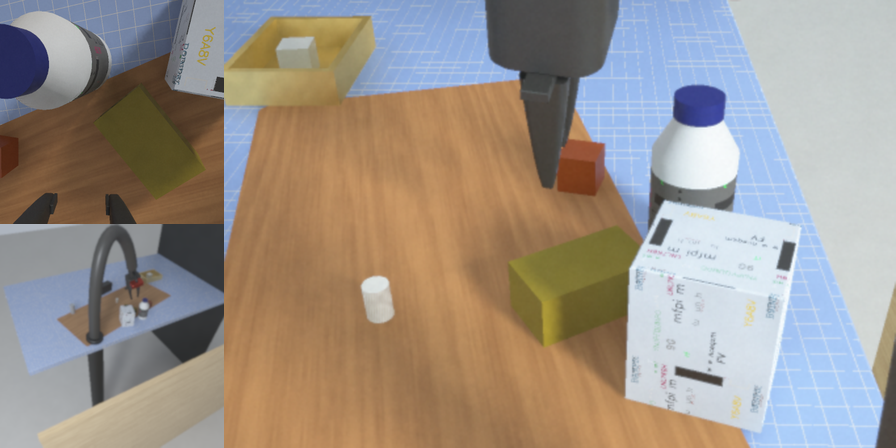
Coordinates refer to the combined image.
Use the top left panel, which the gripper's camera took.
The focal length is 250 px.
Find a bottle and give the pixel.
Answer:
[40, 60]

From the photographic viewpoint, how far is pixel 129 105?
0.588 ft

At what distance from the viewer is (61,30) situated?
0.399ft

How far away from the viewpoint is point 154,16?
19.9 cm

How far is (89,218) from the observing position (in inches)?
9.51

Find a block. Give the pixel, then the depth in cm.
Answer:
[149,142], 18.2 cm
